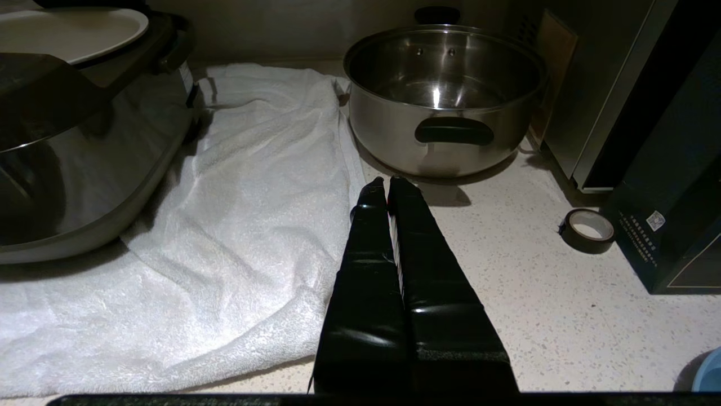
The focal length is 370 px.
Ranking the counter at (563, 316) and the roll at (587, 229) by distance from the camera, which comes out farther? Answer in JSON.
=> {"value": "roll"}
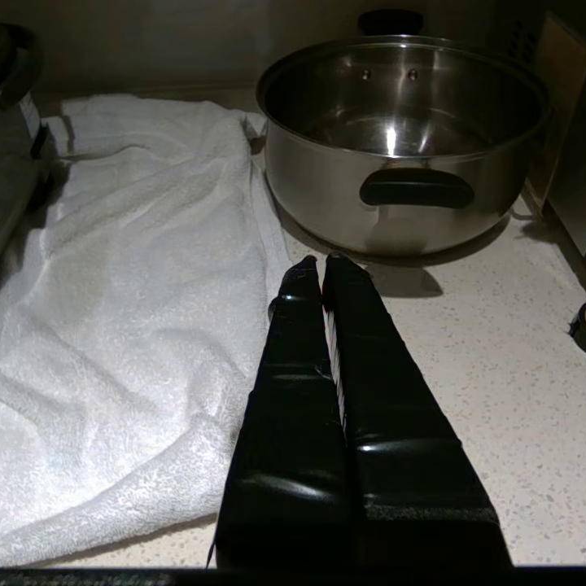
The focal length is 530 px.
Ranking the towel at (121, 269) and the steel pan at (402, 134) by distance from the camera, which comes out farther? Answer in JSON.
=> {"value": "steel pan"}
